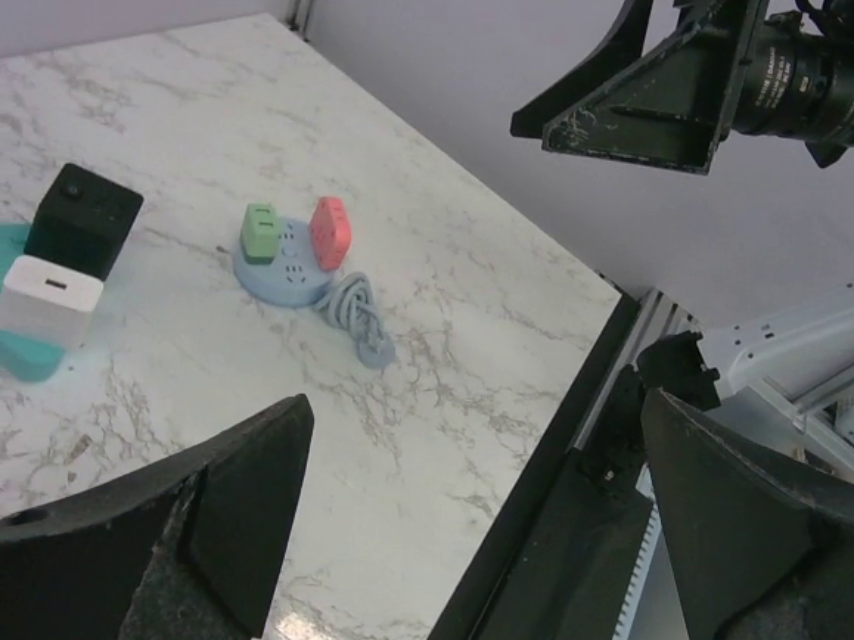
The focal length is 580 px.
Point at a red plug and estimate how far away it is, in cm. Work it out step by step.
Location: (329, 226)
Edge pixels: (330, 198), (330, 270)
Apparent size = 270 - 198 = 72 px
True size: about 7.2 cm
Depth = focal length * true size / apparent size = 580 * 7.2 / 72 = 58.0 cm
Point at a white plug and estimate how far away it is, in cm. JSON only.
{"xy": [47, 300], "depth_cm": 39.4}
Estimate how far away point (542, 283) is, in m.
0.798
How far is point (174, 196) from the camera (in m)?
0.602
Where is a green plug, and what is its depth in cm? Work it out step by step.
Location: (260, 221)
Edge pixels: (257, 262), (263, 205)
Apparent size = sqrt((263 - 257)^2 + (262 - 205)^2) = 57 px
True size: about 5.4 cm
Depth = focal length * true size / apparent size = 580 * 5.4 / 57 = 54.9 cm
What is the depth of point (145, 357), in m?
0.489
